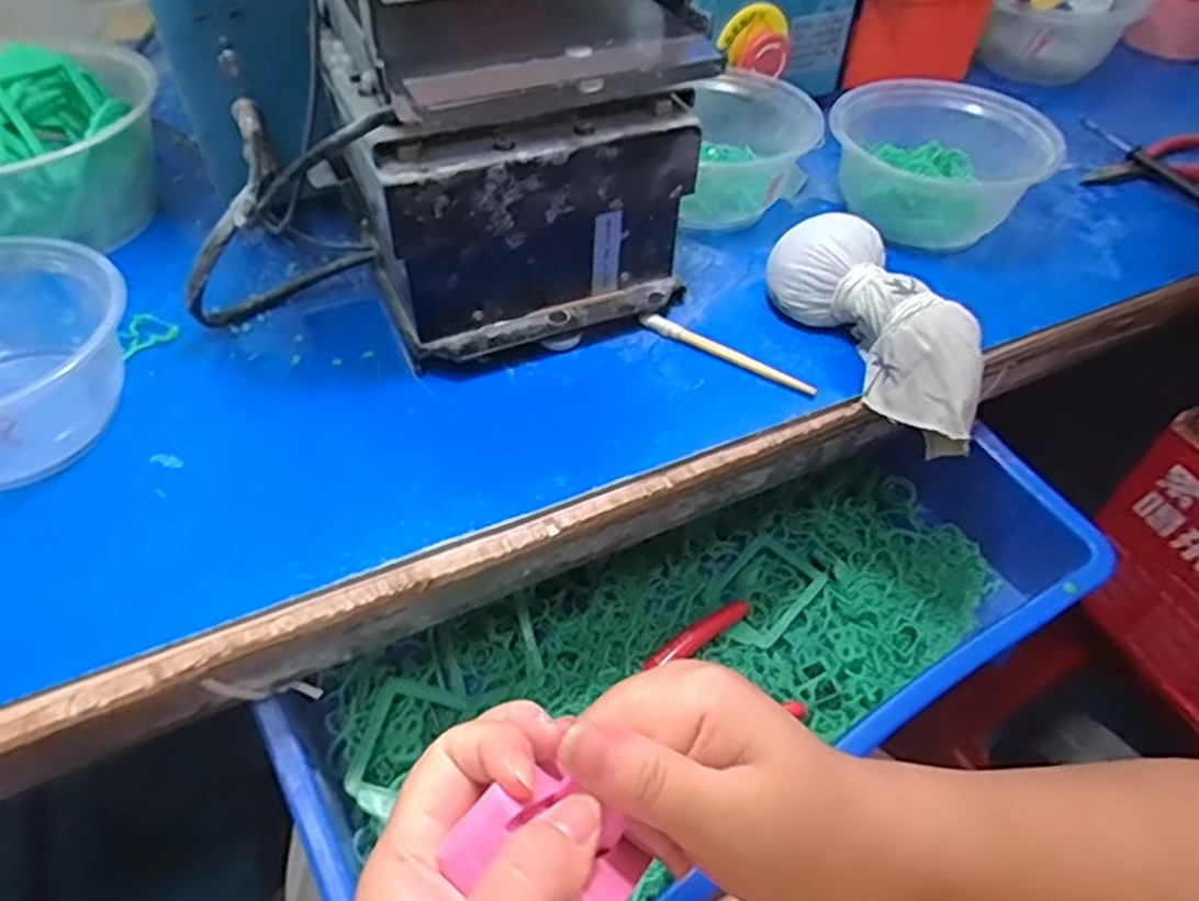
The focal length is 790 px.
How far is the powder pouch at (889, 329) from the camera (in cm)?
41.4
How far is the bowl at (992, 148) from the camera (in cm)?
51.1
